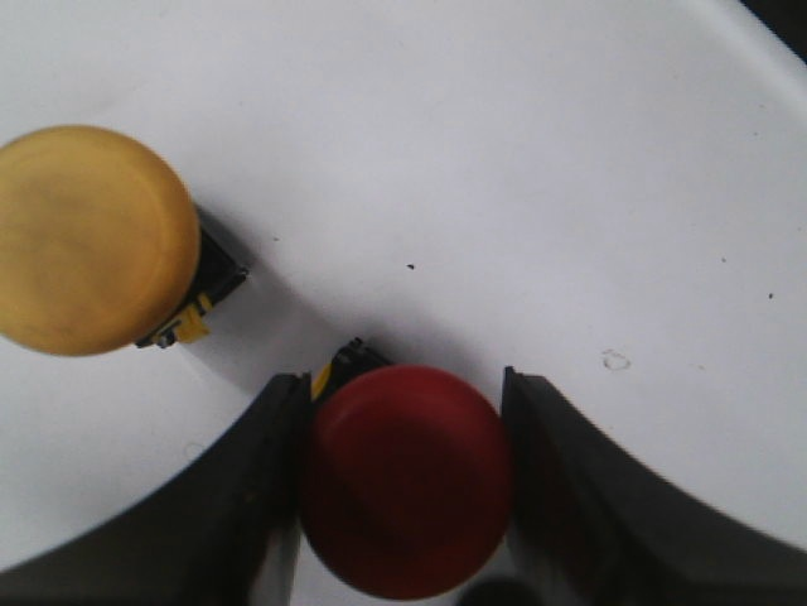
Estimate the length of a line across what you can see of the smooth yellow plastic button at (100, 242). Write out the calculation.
True span ≈ 3.8 cm
Edges: (100, 129), (100, 351)
Apparent span = 351 − 129 = 222 px
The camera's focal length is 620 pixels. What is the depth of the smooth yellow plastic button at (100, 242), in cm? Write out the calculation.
Depth = focal length × true span / apparent span = 620 × 3.8 / 222 = 10.6 cm
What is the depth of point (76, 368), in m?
0.17
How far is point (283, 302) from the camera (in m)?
0.18
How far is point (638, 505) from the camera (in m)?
0.07
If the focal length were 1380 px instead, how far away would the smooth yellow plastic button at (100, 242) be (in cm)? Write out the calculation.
Depth = focal length × true span / apparent span = 1380 × 3.8 / 222 = 23.6 cm
